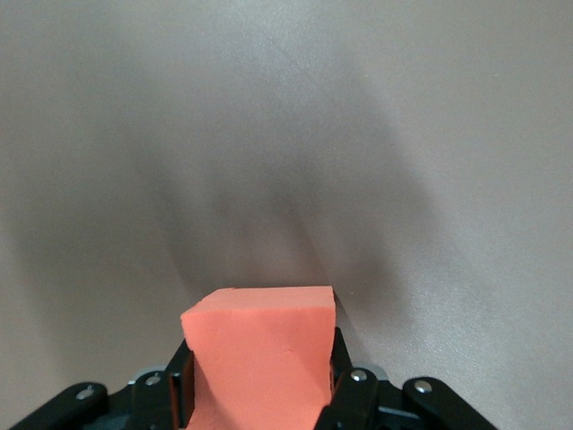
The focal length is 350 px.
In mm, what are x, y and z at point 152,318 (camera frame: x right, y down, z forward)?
(-83, 62, 210)

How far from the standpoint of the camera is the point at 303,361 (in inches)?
5.01

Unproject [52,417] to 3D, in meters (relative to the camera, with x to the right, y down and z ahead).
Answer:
(-0.065, 0.055, 0.095)

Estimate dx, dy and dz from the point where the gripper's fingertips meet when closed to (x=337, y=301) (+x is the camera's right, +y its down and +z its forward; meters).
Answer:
(0.037, -0.014, 0.024)

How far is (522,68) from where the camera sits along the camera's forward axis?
0.567ft

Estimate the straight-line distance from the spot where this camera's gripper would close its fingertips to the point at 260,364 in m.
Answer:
0.037

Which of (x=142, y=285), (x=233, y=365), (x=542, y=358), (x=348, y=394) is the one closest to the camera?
(x=348, y=394)

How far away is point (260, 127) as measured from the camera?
0.657ft

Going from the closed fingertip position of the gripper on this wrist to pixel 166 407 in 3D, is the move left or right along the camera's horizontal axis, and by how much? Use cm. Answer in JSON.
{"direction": "left", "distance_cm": 2.3}

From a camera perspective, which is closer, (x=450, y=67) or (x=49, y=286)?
(x=450, y=67)

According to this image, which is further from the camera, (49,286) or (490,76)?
(49,286)

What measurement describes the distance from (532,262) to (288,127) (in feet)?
0.469

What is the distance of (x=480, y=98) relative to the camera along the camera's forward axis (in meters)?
0.176

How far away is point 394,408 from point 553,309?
0.116 m

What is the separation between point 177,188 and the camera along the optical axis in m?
0.210

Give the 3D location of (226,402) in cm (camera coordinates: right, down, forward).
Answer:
(-2.4, 7.0, 13.0)

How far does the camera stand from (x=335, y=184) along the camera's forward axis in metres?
0.190

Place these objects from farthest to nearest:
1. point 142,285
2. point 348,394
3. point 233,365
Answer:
point 142,285, point 233,365, point 348,394

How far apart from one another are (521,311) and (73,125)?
0.284 m

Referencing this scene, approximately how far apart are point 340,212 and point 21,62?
24.3cm

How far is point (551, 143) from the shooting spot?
0.554 ft

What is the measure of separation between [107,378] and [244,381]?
136mm

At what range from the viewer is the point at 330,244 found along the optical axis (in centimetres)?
19.0

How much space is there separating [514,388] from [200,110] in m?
0.225

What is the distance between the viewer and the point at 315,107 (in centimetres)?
19.4

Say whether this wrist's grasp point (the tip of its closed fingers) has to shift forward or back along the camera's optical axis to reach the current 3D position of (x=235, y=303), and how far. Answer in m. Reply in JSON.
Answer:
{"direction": "back", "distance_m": 0.023}
